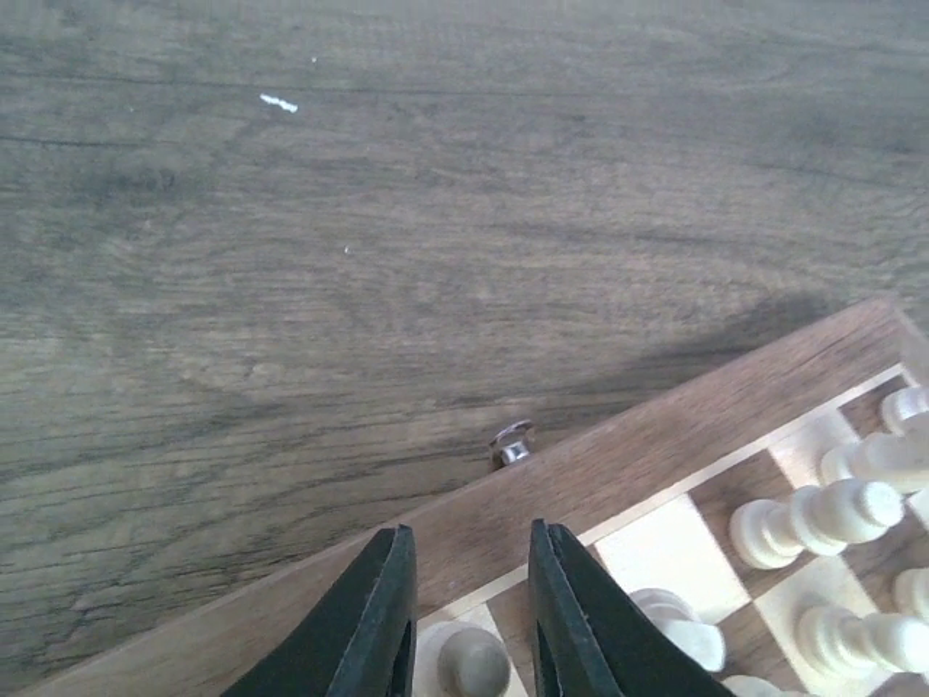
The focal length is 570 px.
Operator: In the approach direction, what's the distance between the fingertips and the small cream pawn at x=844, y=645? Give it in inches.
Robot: That'd be 0.6in.
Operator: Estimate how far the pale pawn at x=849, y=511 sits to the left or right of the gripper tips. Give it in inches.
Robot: About 3.0in to the right, I think.
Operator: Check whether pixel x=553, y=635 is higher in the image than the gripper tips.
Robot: No.
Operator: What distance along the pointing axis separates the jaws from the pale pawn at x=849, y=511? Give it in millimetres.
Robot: Still 18mm.
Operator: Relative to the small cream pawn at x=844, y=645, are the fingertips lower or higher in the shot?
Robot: In the shot, the fingertips appear higher than the small cream pawn at x=844, y=645.
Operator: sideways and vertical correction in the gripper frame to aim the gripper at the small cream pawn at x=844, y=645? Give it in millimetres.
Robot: The gripper should go 84mm to the right and 42mm down.
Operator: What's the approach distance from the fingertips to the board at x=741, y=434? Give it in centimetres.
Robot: 6.5cm more.
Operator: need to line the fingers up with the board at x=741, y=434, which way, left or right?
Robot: Looks like right.
